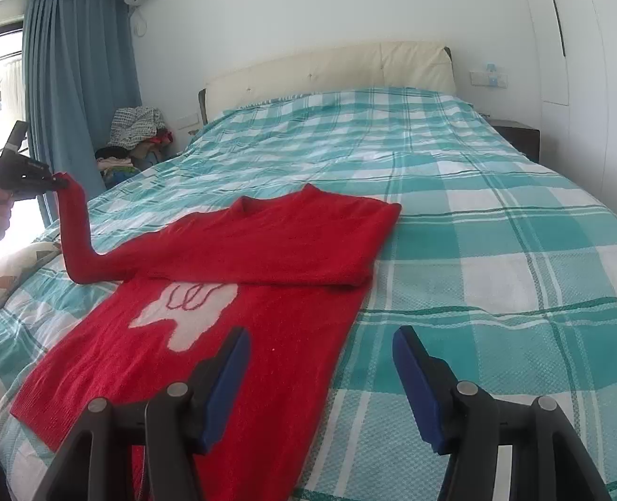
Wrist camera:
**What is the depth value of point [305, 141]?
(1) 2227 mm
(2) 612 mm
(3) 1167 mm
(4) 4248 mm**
3

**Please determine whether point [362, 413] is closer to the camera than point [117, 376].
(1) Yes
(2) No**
1

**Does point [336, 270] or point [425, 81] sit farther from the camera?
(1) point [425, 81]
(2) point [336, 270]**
1

